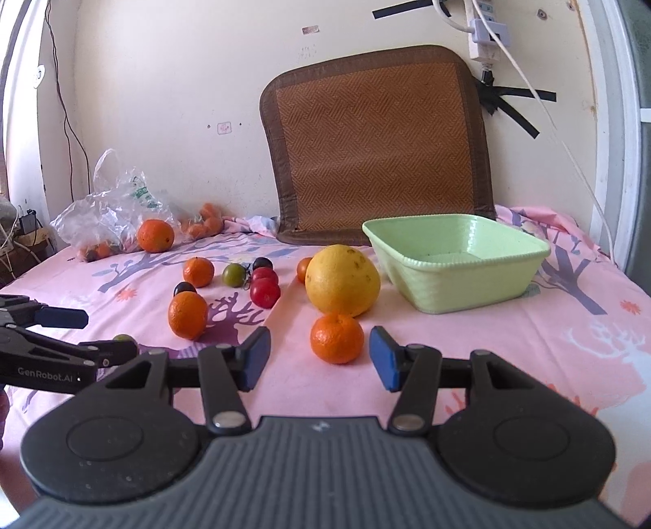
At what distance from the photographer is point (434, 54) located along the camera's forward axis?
0.395m

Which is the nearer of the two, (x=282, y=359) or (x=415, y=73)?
(x=282, y=359)

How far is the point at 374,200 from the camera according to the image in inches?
20.44

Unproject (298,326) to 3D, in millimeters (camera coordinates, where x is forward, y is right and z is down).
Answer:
(256, -16, 56)

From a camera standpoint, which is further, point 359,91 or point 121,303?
point 359,91

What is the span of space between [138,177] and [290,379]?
1.875 feet

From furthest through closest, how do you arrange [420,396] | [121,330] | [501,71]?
[501,71]
[121,330]
[420,396]

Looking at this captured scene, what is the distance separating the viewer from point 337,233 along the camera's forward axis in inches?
19.40

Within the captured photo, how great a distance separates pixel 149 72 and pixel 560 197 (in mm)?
933

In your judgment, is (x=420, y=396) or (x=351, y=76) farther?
(x=351, y=76)

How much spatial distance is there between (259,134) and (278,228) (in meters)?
0.190

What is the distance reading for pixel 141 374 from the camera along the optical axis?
0.073m

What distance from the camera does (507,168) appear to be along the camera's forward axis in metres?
0.448

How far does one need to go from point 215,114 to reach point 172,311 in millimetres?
481

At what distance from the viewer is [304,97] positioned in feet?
1.592

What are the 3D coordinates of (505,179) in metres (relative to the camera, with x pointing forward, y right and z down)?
(0.455, 0.336, -0.146)

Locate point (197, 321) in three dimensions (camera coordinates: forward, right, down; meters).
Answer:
(0.239, -0.102, 0.051)

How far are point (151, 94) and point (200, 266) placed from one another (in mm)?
532

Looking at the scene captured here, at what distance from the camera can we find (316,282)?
247 mm

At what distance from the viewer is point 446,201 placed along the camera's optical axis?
482 mm

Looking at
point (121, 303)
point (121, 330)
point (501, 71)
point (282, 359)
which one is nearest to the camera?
point (282, 359)

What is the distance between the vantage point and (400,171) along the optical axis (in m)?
0.485

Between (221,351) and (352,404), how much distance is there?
113 millimetres
